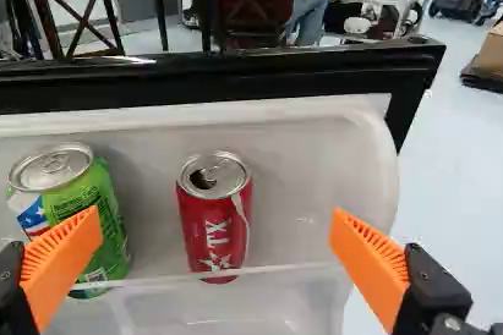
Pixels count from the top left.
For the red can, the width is 5.1cm.
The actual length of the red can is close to 9.3cm.
